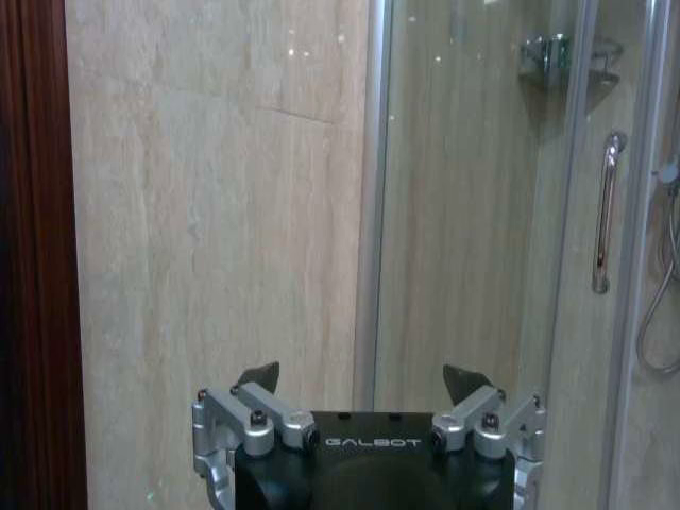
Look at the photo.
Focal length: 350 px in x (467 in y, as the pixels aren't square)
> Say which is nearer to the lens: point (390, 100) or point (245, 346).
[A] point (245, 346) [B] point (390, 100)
A
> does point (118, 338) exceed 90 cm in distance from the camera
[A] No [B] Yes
A
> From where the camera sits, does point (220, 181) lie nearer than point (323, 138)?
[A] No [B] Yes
B
